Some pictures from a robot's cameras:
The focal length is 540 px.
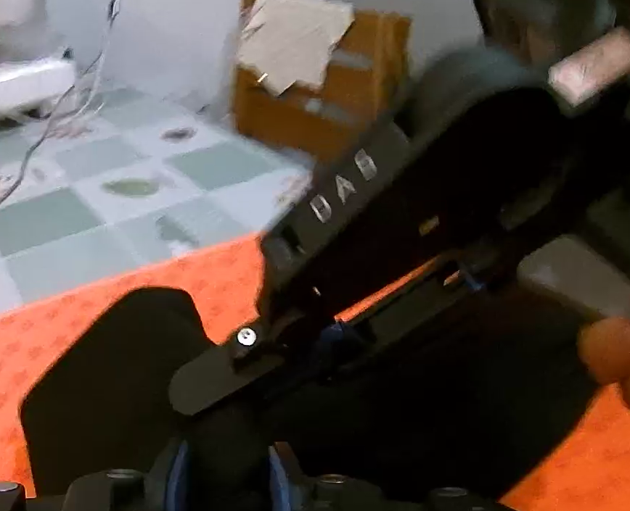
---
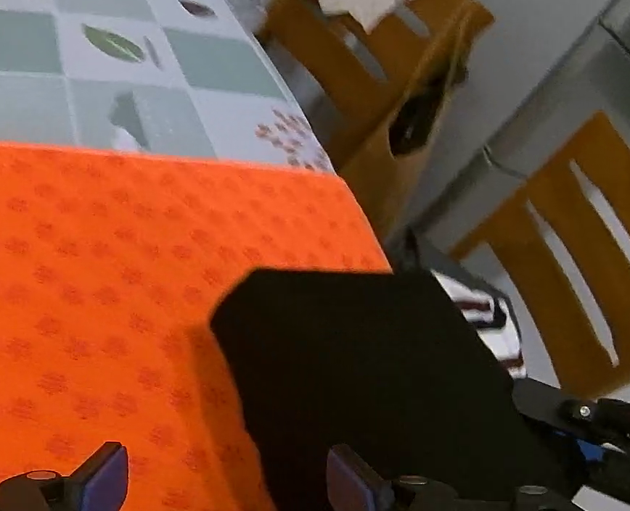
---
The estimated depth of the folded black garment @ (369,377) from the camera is 9 inches.
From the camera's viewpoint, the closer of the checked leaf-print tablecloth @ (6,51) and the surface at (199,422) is the surface at (199,422).
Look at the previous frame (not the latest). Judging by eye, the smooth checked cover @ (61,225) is 17 inches from the camera.
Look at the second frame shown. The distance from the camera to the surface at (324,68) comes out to 40 inches.
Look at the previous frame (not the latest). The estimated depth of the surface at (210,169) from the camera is 21 inches.
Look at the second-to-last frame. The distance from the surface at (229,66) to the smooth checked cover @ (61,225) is 37 inches.
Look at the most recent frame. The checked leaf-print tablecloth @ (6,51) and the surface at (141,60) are 4 inches apart.
